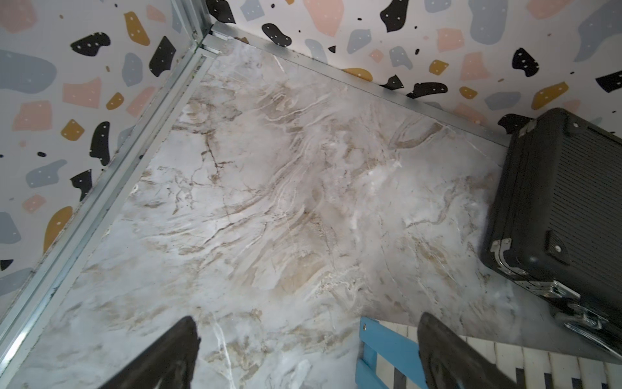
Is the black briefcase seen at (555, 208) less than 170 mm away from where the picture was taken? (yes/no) No.
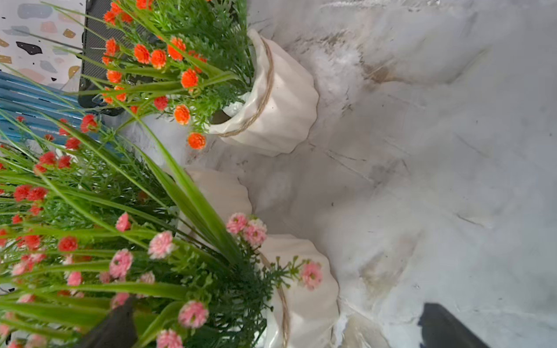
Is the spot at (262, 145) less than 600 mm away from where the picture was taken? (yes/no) Yes.
